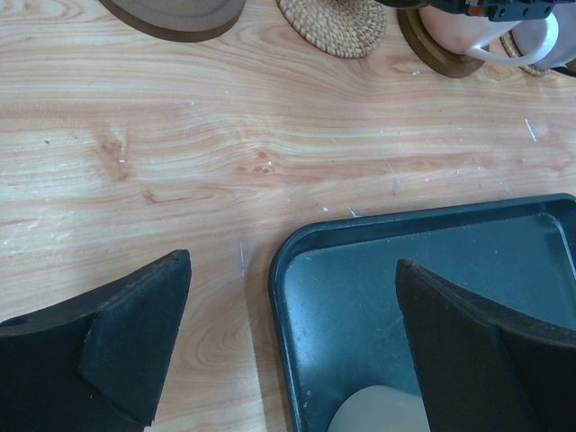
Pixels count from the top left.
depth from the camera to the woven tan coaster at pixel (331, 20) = 28 centimetres
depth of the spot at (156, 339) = 11 centimetres
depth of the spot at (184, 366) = 19 centimetres
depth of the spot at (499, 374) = 7 centimetres
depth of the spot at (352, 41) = 29 centimetres
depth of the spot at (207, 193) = 22 centimetres
